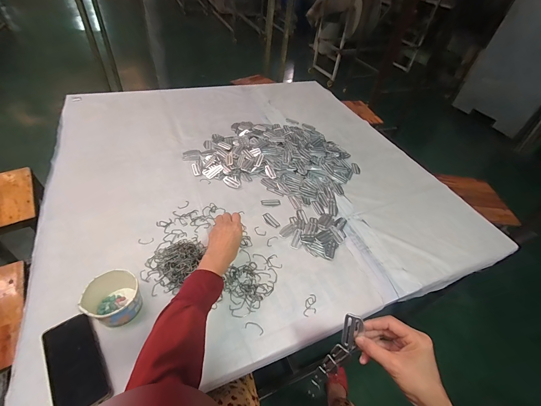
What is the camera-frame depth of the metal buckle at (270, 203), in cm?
80.9
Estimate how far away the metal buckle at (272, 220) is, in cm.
75.5
